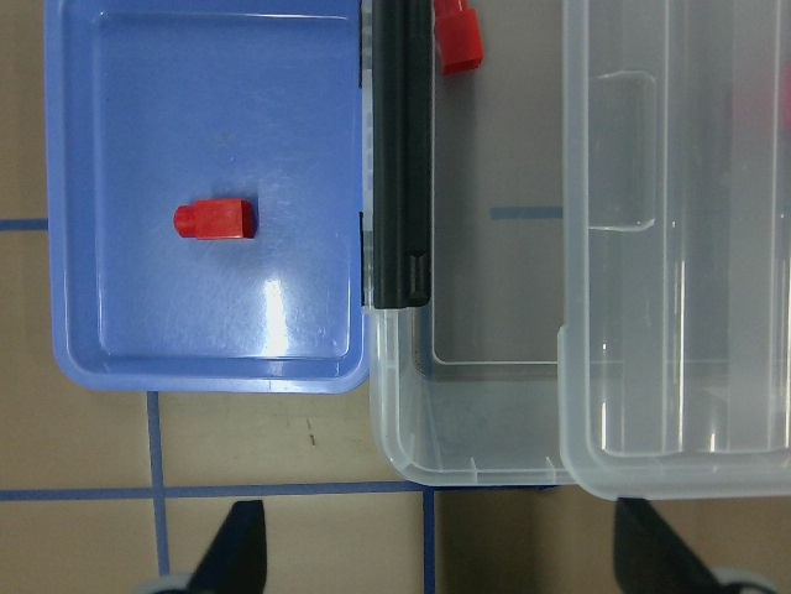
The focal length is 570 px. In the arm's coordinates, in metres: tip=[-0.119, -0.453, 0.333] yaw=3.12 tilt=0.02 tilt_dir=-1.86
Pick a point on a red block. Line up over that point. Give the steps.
Red block: at (226, 217)
Spot straight below the gripper: (411, 331)
Error right in the image ≈ -0.149 m
Error up in the image ≈ 0.098 m
Image right, in the arm's axes = (cos(yaw), sin(yaw)) = (cos(3.12), sin(3.12)) = (-1.000, 0.022)
Image up, in the arm's axes = (-sin(yaw), cos(yaw)) = (-0.022, -1.000)
Move = error right · image right + error up · image up = -0.149 · (-1.000, 0.022) + 0.098 · (-0.022, -1.000) = (0.147, -0.101) m
Target = tip + move = (-0.119, -0.453) + (0.147, -0.101) = (0.028, -0.554) m
Distance to move = √(0.147² + (-0.101)²) = 0.178 m
Already lined up (within 0.02 m)? 0.178 ≥ 0.02, so no
